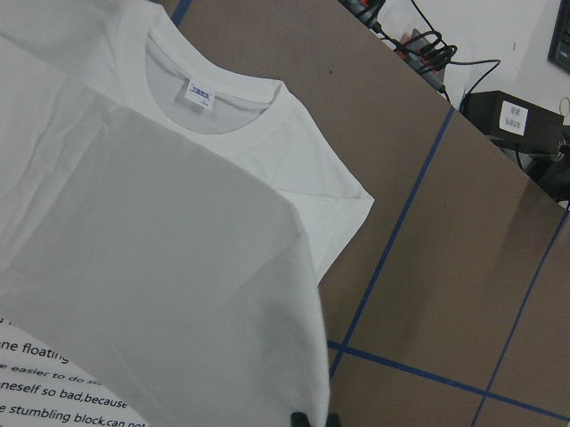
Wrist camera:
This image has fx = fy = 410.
Q: Tell me the distance from the camera to the spot at (375, 245).
A: Approximately 595 mm
Q: Tell me how far into the scene the spot at (249, 354) sits, measured from the camera.
A: Approximately 230 mm
Q: Need depth of the spot at (186, 59) from the camera.
A: Approximately 424 mm
Q: Which of these is closer to the viewer: the spot at (455, 331) or the spot at (2, 377)?
A: The spot at (2, 377)
Q: Estimate depth: the spot at (519, 117).
A: Approximately 768 mm
Q: Determine the distance from the spot at (2, 377) to the spot at (375, 245).
A: Approximately 459 mm
